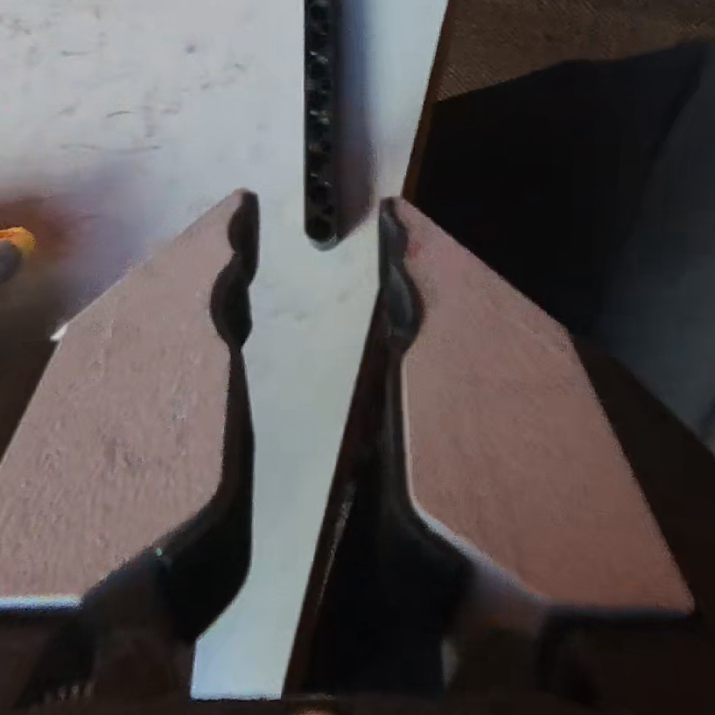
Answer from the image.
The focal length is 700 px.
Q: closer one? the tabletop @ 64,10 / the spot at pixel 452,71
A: tabletop @ 64,10
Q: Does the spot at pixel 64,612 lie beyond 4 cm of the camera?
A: Yes
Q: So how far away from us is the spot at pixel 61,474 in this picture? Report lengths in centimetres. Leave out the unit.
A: 7.6
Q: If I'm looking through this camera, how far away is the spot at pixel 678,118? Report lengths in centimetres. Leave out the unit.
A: 27.3
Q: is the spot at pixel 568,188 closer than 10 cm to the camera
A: No
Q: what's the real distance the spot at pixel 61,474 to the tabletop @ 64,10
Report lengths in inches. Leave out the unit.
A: 6.3
